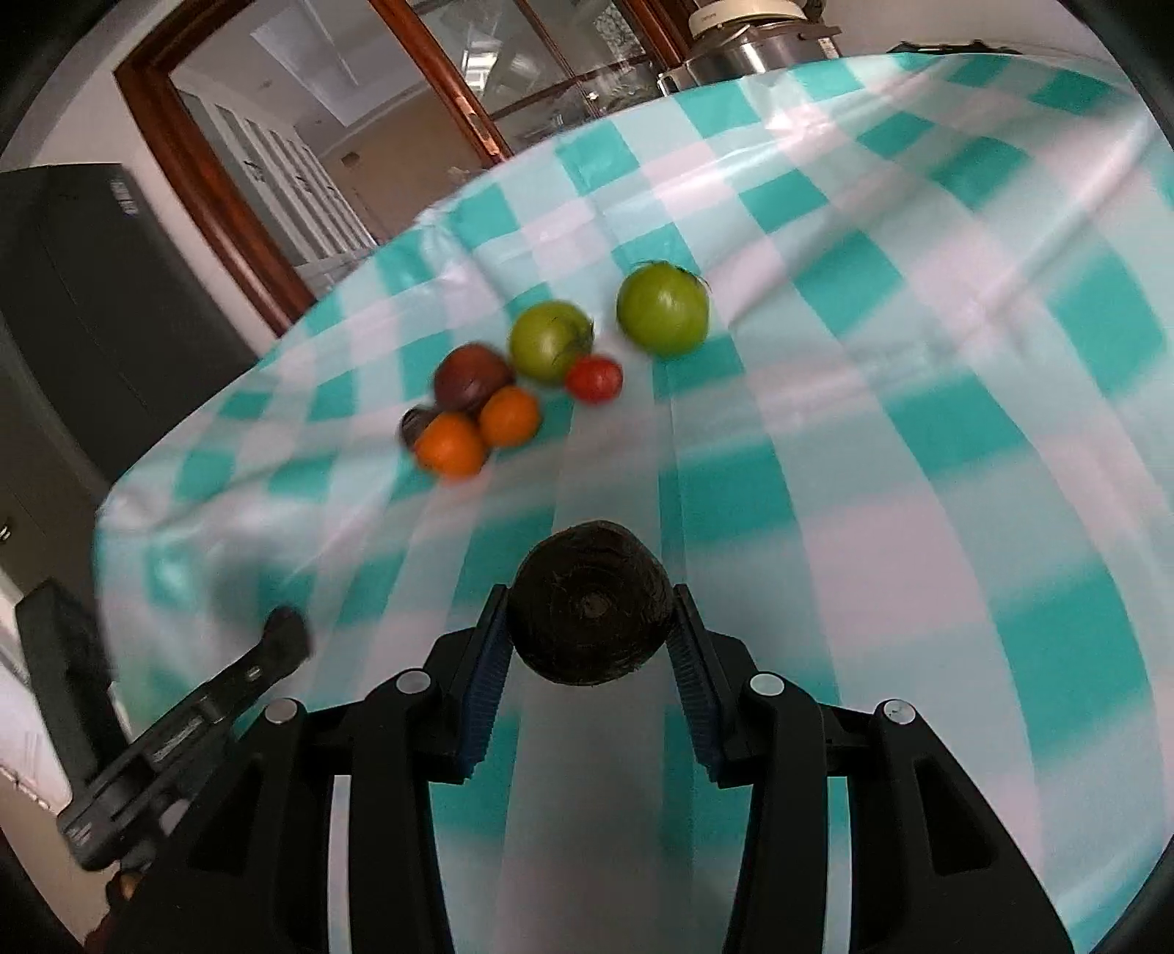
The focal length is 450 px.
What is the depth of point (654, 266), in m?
0.25
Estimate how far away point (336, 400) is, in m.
0.40
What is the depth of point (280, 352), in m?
0.41
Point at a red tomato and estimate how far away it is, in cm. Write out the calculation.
Pixel: (593, 379)
Edge pixels: (568, 371), (621, 387)
Apparent size = sqrt((621 - 568)**2 + (387 - 371)**2) = 55 px
Physical size ~ 3.5 cm
Distance from the camera = focal length * physical size / apparent size = 450 * 3.5 / 55 = 28.6 cm
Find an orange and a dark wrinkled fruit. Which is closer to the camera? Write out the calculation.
Orange: pixel (511, 415), depth ~ 28.2 cm
Dark wrinkled fruit: pixel (588, 594), depth ~ 10.5 cm
Compare the depths: 10.5 < 28.2
Answer: dark wrinkled fruit
